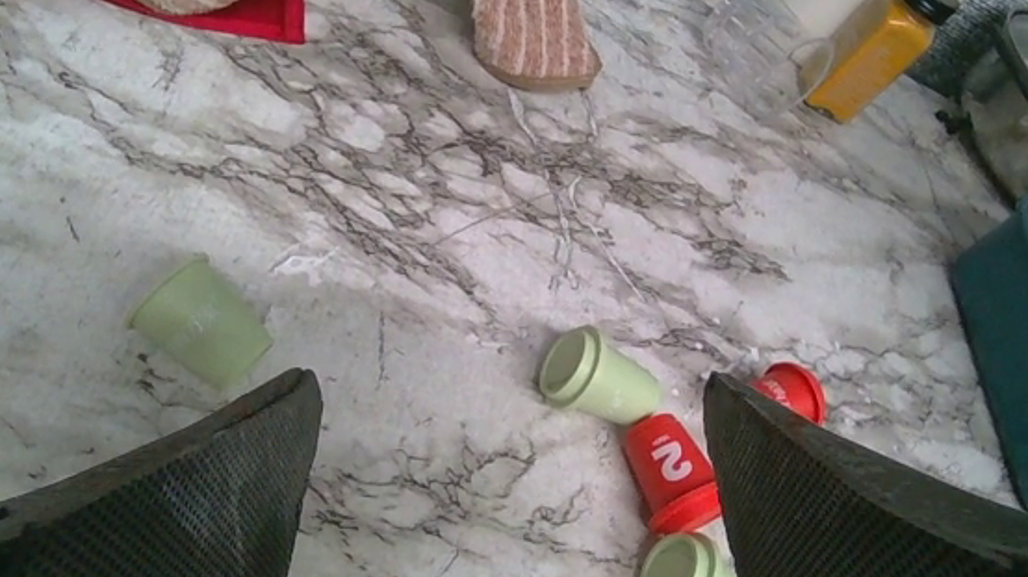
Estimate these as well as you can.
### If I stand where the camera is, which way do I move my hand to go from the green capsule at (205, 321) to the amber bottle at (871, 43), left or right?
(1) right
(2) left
1

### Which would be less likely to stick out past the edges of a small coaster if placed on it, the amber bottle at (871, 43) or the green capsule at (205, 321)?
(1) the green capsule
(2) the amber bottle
1

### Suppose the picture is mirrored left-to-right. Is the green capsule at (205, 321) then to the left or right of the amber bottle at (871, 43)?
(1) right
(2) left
1

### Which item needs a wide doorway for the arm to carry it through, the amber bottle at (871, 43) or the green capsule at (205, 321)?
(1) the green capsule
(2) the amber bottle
2

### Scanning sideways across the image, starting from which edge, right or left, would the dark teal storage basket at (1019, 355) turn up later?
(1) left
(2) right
1

